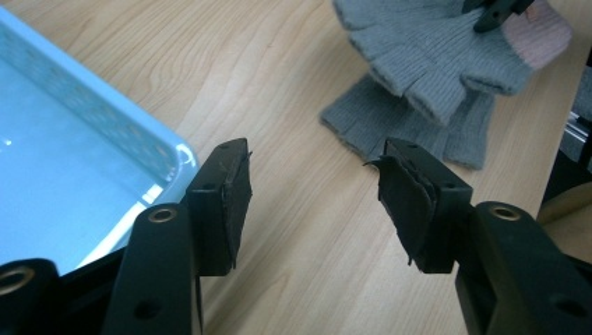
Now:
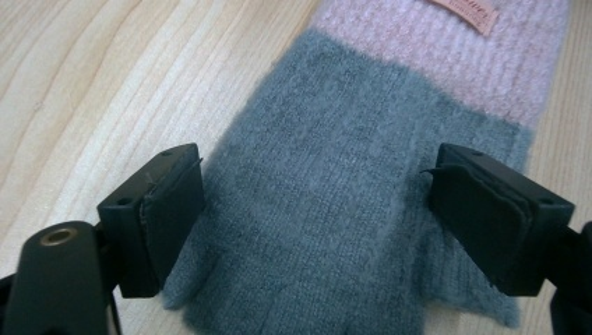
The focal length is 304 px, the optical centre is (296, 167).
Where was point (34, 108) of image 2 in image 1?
[267, 46]
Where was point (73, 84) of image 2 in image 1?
[285, 39]
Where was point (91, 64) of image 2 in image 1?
[294, 31]
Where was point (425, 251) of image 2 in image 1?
[454, 142]
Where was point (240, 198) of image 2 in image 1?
[370, 102]
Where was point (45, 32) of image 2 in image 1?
[271, 12]
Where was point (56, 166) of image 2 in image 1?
[278, 73]
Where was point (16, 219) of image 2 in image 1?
[261, 92]
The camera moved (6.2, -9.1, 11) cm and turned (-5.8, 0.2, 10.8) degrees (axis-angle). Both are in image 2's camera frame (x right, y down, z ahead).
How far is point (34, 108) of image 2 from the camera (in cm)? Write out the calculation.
Match in image 1: (267, 46)
Lens distortion: small
With the camera's turn undone = (267, 46) rotated by (5.8, -0.2, -10.8) degrees = (238, 17)
Parallax in x = 238 - 34 = 204 px
Pixels from centre = 238 - 296 = -58 px
Depth = (focal length * move right - pixels from centre * move ahead) / parallax = (304 * 6.2 - (-58) * 11) / 204 = (1884.8 - (-638)) / 204 = 2522.8 / 204 = 12.4 cm
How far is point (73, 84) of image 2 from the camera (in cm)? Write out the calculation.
Match in image 1: (285, 39)
Lens distortion: small
With the camera's turn undone = (285, 39) rotated by (5.8, -0.2, -10.8) degrees = (255, 6)
Parallax in x = 255 - 73 = 182 px
Pixels from centre = 255 - 296 = -41 px
Depth = (focal length * move right - pixels from centre * move ahead) / parallax = (304 * 6.2 - (-41) * 11) / 182 = (1884.8 - (-451)) / 182 = 2335.8 / 182 = 12.8 cm
